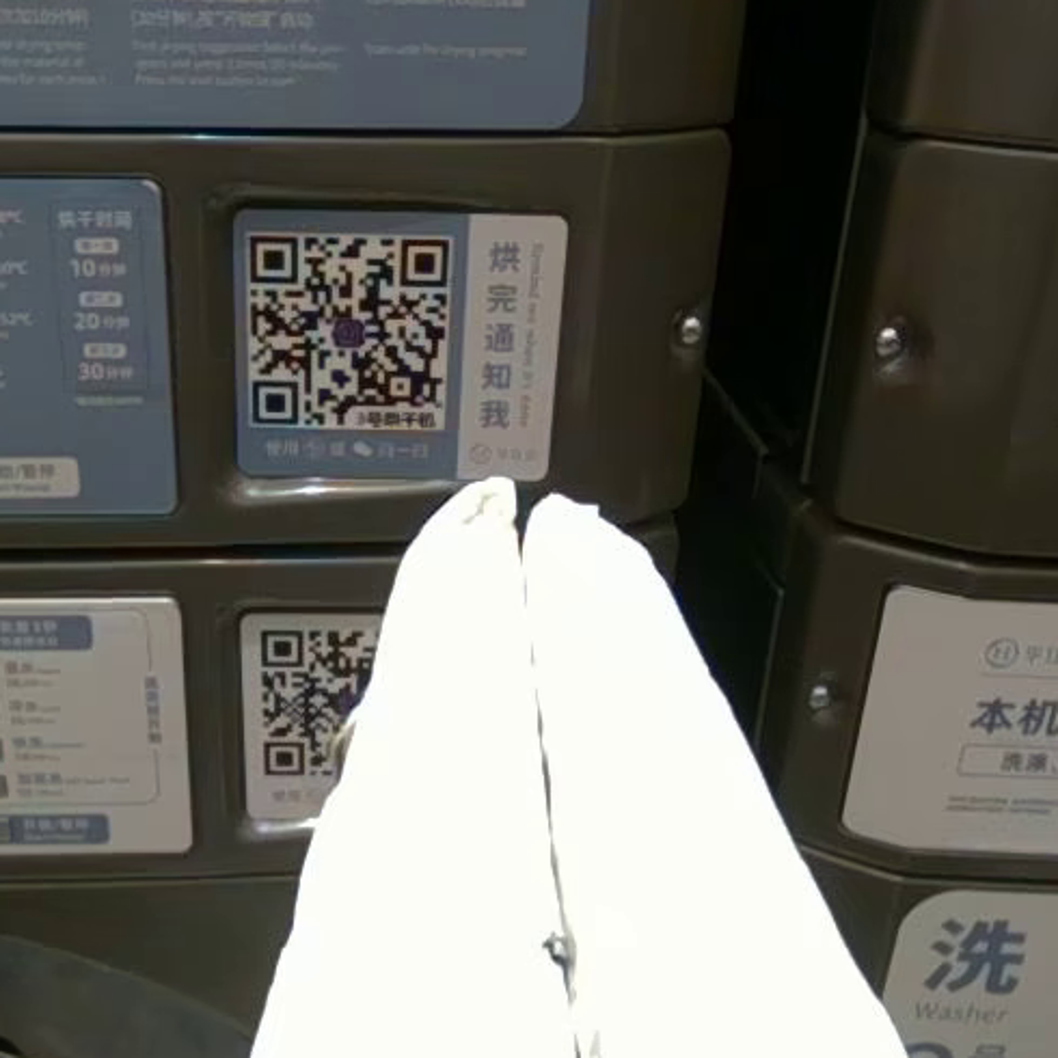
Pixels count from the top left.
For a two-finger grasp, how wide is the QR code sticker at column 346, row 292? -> 6.2cm.
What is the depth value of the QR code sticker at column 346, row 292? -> 43.3cm.
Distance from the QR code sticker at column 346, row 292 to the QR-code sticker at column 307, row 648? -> 12.4cm.
